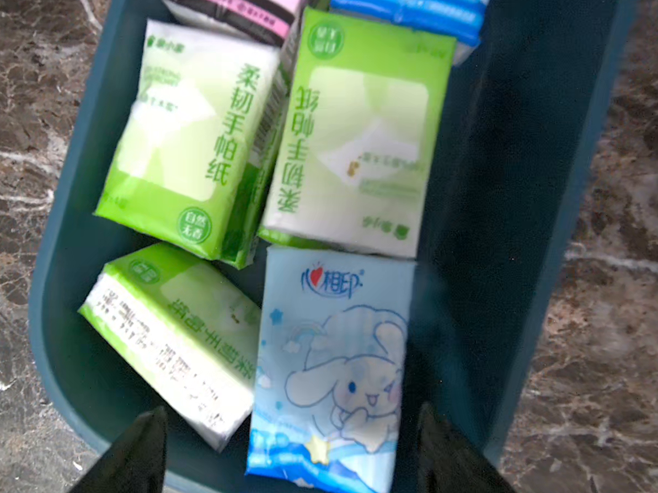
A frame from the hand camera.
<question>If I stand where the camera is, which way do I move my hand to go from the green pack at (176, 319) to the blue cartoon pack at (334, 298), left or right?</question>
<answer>Right.</answer>
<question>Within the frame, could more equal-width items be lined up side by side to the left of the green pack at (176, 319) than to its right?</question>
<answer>No.</answer>
